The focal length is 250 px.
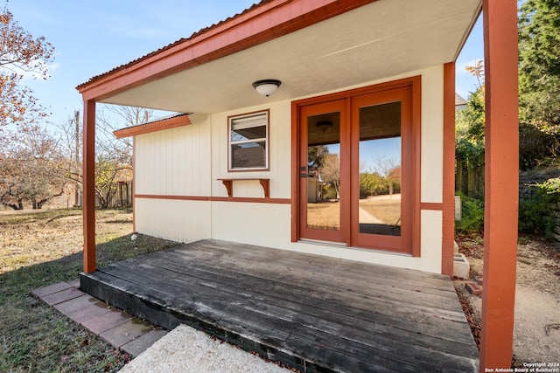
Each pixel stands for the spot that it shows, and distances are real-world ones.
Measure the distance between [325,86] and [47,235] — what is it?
21.8 ft

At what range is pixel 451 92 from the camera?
8.54 ft

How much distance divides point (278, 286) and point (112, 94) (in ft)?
9.67

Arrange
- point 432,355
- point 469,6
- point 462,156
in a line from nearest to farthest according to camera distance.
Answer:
point 432,355, point 469,6, point 462,156

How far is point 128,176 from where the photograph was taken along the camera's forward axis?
11812 mm

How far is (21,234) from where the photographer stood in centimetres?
556

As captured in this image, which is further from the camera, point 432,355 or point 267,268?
point 267,268

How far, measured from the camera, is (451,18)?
182 cm

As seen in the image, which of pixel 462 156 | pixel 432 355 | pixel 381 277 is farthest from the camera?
pixel 462 156

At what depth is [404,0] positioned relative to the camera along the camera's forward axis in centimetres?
163

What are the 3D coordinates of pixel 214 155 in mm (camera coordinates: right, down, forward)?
(-1161, -546, 4441)

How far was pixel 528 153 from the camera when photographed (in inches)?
225

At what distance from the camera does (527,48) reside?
241 inches

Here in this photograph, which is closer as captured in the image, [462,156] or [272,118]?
[272,118]

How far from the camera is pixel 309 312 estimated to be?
1871 mm

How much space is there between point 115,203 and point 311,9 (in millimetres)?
11830

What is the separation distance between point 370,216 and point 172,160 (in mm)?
4015

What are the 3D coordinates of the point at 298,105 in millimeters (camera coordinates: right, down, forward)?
(268, -1159, 3551)

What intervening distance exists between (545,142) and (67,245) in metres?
10.3

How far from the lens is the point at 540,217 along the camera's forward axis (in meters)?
4.56

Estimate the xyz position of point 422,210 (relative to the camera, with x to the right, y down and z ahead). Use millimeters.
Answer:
(1555, 268, 2727)

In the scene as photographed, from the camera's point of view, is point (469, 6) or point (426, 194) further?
point (426, 194)

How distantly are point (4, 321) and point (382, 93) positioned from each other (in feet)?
14.5
